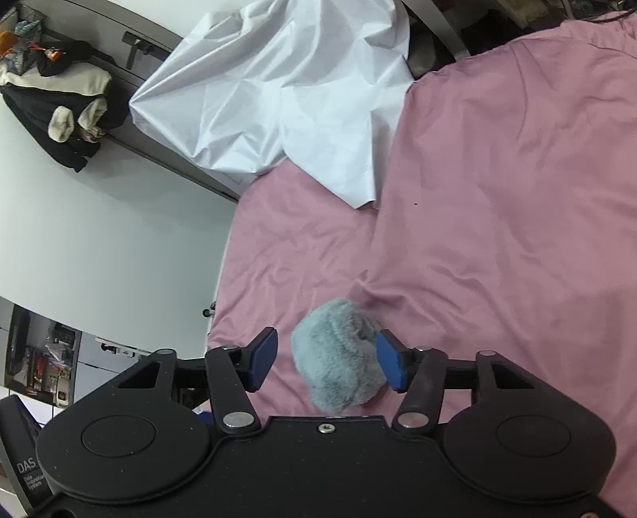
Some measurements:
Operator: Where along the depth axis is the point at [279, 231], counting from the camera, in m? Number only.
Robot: 0.449
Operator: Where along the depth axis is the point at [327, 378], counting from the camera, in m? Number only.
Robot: 0.207
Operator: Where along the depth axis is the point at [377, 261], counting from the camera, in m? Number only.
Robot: 0.278
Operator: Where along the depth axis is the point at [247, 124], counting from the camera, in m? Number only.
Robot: 0.543
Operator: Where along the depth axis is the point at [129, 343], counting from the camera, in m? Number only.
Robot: 1.121
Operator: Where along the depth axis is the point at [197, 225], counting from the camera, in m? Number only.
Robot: 1.469
